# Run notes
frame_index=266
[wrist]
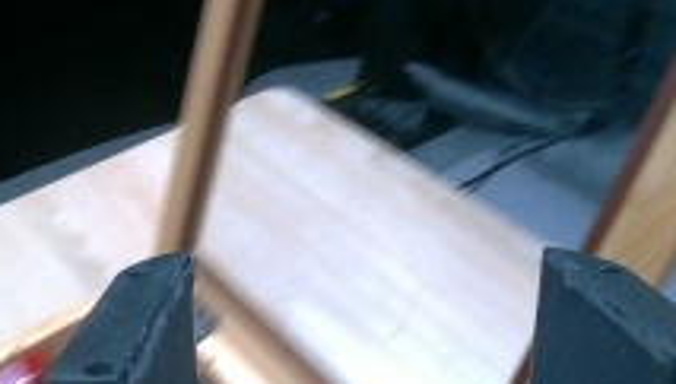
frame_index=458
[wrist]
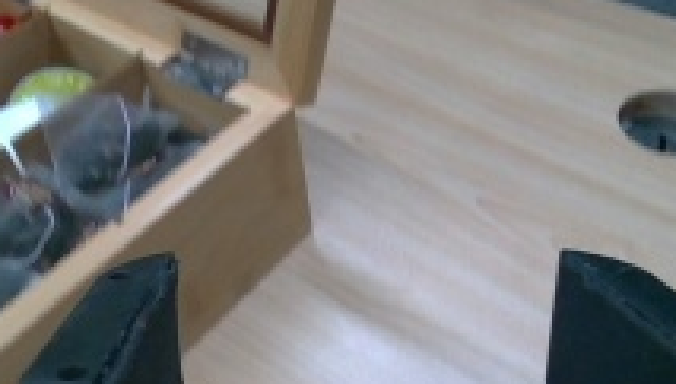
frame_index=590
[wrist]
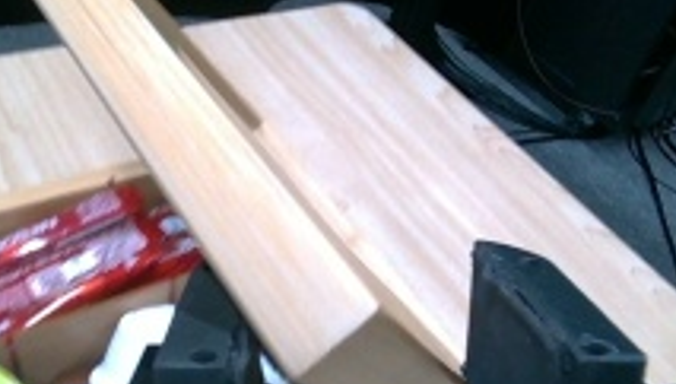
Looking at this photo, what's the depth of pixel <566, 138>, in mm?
1778 mm.

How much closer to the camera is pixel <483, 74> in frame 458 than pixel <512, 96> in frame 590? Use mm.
1393 mm.

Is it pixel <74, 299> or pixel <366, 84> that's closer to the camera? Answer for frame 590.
Pixel <74, 299>.

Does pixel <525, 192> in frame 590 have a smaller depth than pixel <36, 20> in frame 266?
Yes.

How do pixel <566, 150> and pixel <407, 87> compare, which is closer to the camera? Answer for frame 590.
Pixel <407, 87>.

